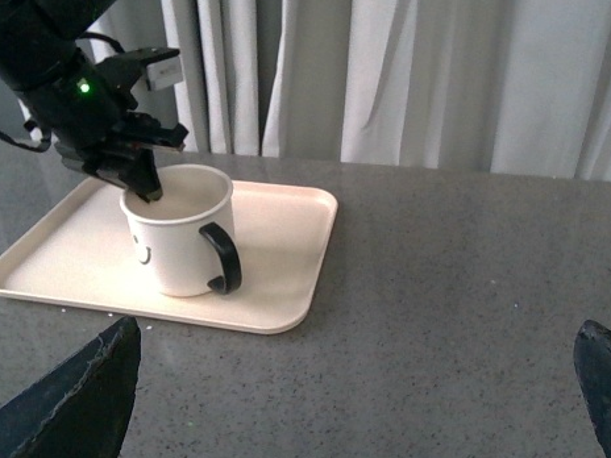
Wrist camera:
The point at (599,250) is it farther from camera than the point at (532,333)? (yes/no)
yes
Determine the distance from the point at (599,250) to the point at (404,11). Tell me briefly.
Looks like 32 cm.
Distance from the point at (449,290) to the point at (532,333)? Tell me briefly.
Around 8 cm.
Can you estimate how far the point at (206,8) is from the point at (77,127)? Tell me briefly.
Around 30 cm, point to point.
